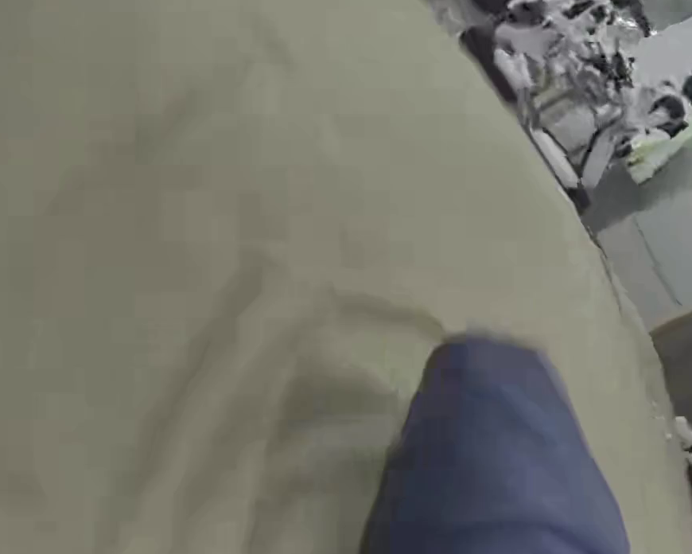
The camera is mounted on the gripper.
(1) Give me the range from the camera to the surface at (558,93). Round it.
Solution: The camera is 3.4 meters from the surface at (558,93).
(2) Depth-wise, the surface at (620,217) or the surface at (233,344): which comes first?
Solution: Looks like the surface at (233,344).
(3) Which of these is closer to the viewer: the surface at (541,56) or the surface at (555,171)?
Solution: Closer: the surface at (555,171)
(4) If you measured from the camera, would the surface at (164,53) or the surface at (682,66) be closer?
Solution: The nearer one is the surface at (164,53).
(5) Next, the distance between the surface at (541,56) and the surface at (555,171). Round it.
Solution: Best guess: 1.3 meters.
